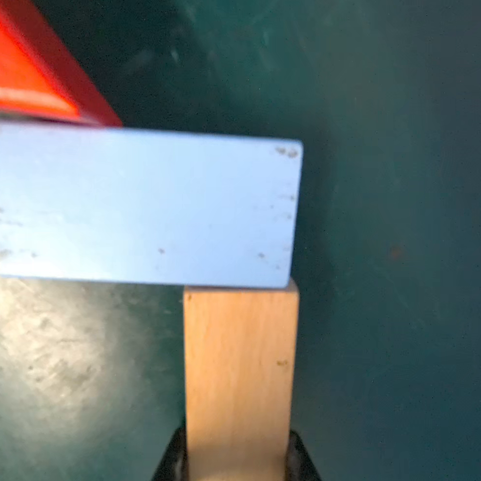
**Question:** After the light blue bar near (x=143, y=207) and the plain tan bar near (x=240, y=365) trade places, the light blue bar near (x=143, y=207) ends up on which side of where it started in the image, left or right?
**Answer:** right

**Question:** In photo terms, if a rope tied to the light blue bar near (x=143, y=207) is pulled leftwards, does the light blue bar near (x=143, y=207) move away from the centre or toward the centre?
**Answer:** away from the centre

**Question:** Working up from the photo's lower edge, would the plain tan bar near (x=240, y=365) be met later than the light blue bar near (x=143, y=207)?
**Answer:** no

